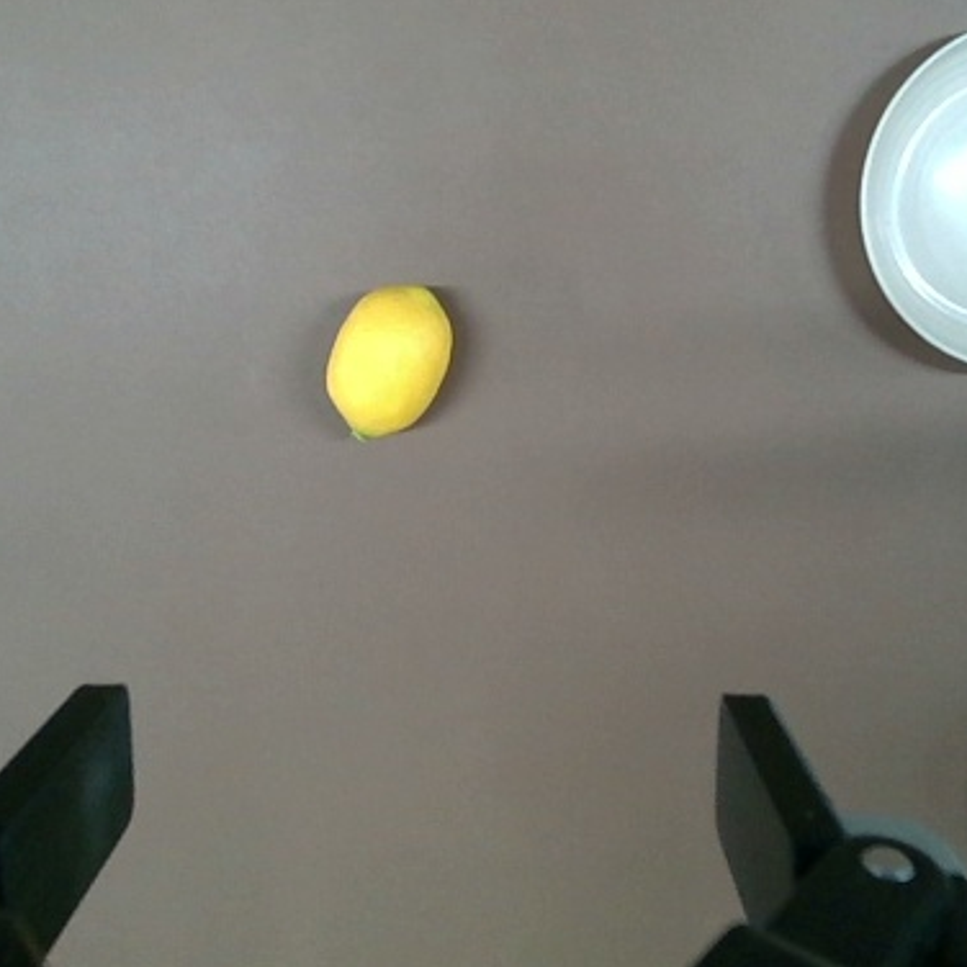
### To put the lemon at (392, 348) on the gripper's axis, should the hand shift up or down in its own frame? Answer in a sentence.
In the gripper's own frame, the vertical direction toward the lemon at (392, 348) is up.

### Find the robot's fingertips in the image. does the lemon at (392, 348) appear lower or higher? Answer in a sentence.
The lemon at (392, 348) is higher in the image.

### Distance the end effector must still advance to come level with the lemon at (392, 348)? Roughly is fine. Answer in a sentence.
The along-axis distance from the fingertips to the lemon at (392, 348) works out to 37 centimetres.

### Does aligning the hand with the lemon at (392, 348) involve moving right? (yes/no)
No

